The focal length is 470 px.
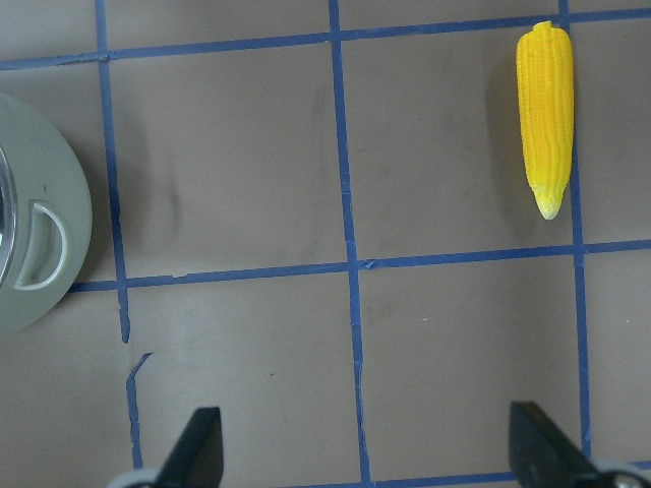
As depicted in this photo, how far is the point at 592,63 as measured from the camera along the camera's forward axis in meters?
0.484

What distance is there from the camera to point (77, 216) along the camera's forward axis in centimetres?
43.9

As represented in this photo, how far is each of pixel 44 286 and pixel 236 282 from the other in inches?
6.94

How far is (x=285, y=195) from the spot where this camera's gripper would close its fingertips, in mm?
356

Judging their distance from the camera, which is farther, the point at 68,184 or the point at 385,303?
the point at 385,303

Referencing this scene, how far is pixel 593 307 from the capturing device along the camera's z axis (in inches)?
19.69

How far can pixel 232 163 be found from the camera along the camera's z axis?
1.616ft

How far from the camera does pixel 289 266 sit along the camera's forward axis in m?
0.499

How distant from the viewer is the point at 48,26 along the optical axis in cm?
48.5

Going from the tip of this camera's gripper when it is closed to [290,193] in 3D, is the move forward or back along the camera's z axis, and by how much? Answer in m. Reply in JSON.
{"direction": "forward", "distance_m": 0.334}

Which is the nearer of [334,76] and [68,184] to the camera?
[68,184]

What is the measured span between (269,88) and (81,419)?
40.7 cm

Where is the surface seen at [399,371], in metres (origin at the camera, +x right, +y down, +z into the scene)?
(0.077, 0.135, 0.505)

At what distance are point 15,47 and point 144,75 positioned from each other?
138 mm

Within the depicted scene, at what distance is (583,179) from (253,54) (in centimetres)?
36.6

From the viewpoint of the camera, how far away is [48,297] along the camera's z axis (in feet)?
1.432

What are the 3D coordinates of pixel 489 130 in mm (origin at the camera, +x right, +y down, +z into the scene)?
(169, -120, 489)

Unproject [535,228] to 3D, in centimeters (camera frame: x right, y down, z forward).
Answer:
(21.9, -1.9, 49.5)

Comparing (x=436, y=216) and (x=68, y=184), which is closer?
(x=68, y=184)

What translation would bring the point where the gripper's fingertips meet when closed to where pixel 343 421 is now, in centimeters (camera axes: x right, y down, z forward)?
(0.6, 13.2, 34.8)

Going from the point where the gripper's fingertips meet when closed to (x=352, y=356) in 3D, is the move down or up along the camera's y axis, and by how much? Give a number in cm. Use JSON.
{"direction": "down", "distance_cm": 6.0}

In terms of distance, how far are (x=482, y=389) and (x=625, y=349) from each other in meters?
0.158

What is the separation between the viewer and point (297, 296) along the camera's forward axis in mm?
501

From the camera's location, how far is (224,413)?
0.509m

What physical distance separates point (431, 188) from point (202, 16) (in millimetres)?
295
